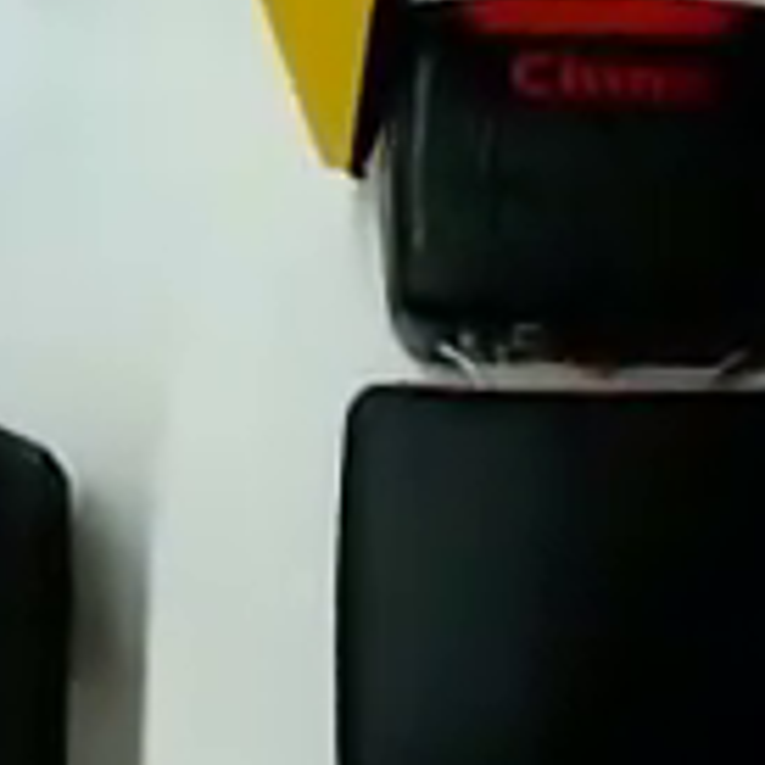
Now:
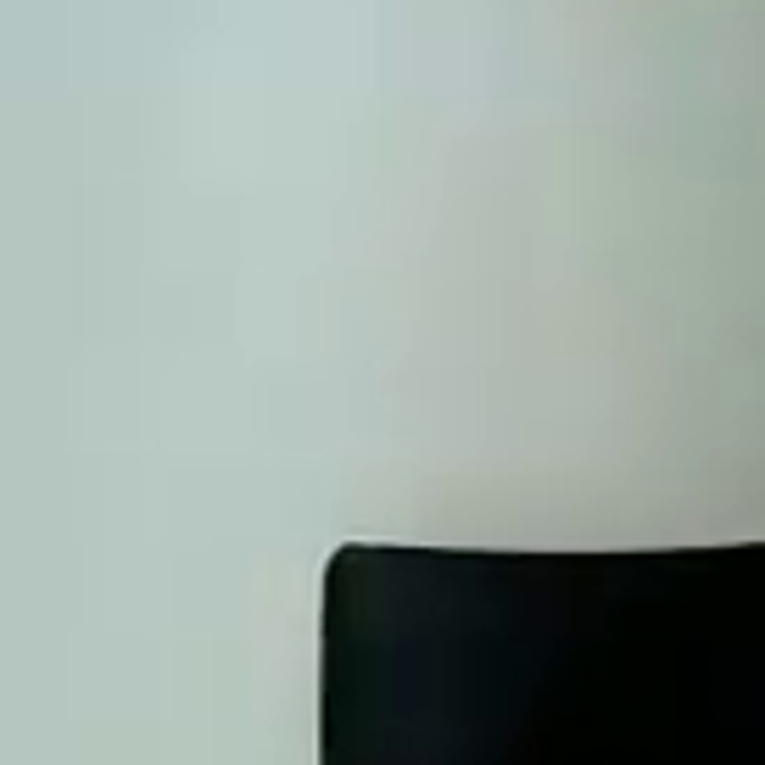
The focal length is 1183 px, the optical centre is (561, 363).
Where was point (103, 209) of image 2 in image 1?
out of view
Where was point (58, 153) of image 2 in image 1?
out of view
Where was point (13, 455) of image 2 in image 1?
out of view
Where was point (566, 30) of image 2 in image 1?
out of view
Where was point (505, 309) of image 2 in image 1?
out of view
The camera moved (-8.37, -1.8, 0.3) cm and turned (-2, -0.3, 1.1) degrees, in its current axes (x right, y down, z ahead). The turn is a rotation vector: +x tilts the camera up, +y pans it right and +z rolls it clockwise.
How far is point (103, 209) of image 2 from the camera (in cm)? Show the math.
Same point in image 1: out of view, so can't triangulate
Estimated depth ≈ 15.1 cm
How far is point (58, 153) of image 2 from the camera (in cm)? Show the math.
Same point in image 1: out of view, so can't triangulate
Estimated depth ≈ 15.4 cm
